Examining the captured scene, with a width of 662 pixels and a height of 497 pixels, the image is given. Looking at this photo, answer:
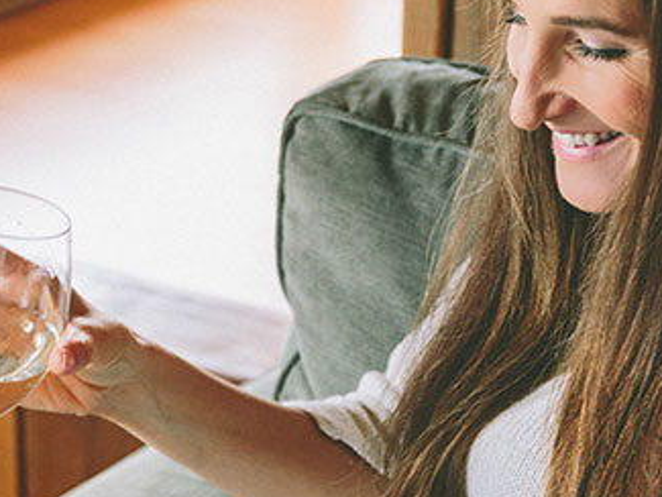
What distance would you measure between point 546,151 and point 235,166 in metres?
2.69

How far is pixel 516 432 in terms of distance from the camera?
1187 millimetres

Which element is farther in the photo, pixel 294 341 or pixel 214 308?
pixel 214 308

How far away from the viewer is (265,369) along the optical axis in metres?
1.75

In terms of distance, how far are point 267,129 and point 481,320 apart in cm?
286

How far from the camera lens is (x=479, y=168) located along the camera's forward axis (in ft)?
4.31

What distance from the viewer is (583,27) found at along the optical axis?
3.41 feet

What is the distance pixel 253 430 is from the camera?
1.31 metres

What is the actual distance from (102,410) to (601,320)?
37 cm

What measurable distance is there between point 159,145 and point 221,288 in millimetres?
758

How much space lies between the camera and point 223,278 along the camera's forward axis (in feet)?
11.0

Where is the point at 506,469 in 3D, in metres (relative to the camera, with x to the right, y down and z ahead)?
(0.11, 0.14, 1.18)

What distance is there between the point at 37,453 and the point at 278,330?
324 mm

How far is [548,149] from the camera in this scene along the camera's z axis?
121 cm

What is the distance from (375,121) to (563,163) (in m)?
0.36

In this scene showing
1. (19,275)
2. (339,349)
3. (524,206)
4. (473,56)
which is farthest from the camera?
(473,56)

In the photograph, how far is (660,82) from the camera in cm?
101

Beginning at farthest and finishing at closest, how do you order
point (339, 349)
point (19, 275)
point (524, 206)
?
point (339, 349), point (524, 206), point (19, 275)

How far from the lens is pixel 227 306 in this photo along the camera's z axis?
1.93 metres

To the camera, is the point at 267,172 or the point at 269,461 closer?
the point at 269,461

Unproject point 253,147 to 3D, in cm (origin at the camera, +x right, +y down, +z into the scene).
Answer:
(-16, -21, 398)

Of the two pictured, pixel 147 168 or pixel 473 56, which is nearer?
pixel 473 56

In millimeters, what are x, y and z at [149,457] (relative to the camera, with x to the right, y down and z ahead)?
(-147, 169, 1509)
